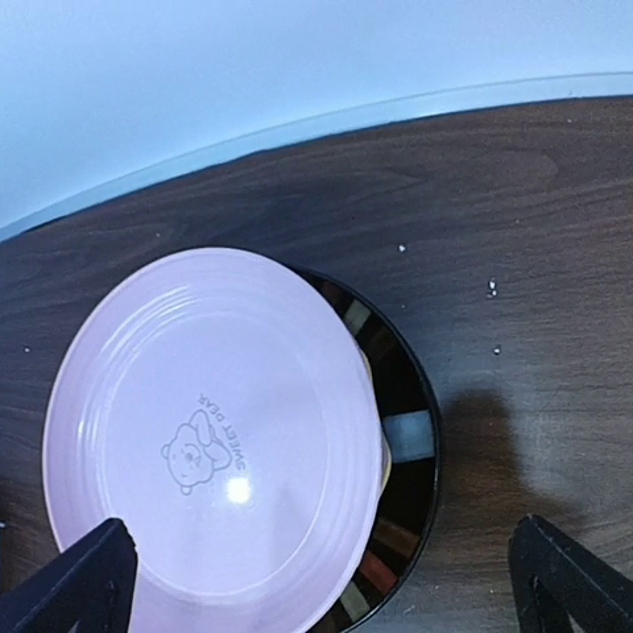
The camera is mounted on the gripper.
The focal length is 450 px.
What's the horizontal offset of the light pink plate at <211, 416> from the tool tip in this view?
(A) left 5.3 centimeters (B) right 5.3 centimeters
(A)
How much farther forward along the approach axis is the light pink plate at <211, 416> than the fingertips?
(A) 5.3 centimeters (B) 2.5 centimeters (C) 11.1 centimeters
(C)
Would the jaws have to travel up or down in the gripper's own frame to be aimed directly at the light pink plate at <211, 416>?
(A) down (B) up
(A)
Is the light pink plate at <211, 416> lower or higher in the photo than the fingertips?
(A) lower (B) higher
(B)
